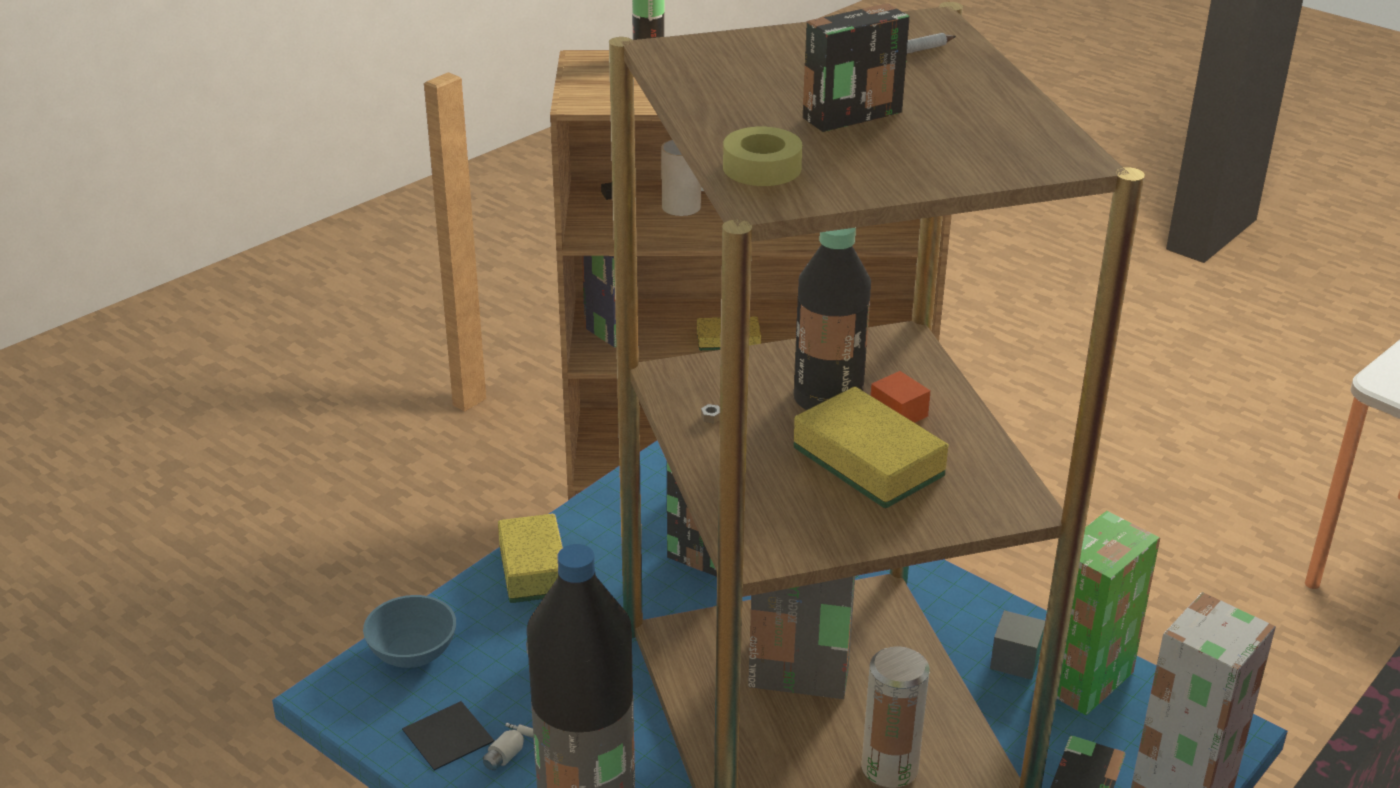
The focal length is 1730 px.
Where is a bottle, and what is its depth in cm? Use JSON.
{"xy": [831, 321], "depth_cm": 148.3}
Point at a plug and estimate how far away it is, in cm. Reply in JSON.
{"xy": [503, 749], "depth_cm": 162.4}
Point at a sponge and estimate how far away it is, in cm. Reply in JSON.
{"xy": [529, 555], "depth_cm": 183.1}
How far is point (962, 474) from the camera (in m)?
1.467
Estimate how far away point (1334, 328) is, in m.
4.067
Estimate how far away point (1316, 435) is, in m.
3.710
